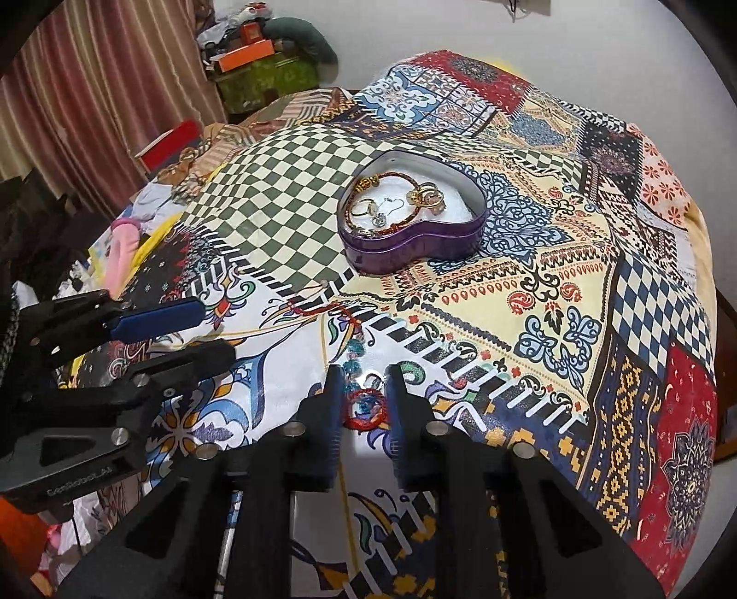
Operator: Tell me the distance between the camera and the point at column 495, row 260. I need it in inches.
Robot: 6.1
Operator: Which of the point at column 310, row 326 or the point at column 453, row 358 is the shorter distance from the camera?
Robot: point at column 453, row 358
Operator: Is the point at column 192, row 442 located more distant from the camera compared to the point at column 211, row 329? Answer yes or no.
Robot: no
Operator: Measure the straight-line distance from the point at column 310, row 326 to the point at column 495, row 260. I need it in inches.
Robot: 4.4
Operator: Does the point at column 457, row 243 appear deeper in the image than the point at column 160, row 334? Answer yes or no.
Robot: yes
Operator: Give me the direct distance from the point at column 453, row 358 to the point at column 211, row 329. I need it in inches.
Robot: 5.7
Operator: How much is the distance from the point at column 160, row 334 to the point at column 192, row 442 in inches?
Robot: 2.8
